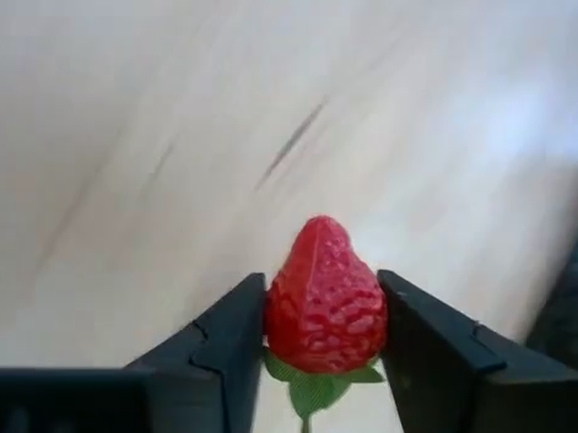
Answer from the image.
**Judge whether the spot at pixel (160, 81) lies more than 0.063 m away from the camera.**
yes

**what's the real distance the spot at pixel (150, 33) to the spot at pixel (561, 290)**
around 0.319 m

**What's nearer the camera in this picture, the spot at pixel (566, 222) or the spot at pixel (150, 33)?**
the spot at pixel (150, 33)

**I want to know how far the spot at pixel (222, 57) is from the camera.**
around 0.131 m

**Which of these two is further from the camera: the spot at pixel (154, 158), the spot at pixel (561, 290)?**
the spot at pixel (561, 290)

**What's the camera depth reading for the spot at pixel (258, 149)?**
around 0.144 m

**If you stretched a string from the spot at pixel (566, 222) straight to the spot at pixel (160, 81), how long would it be?**
around 0.297 m

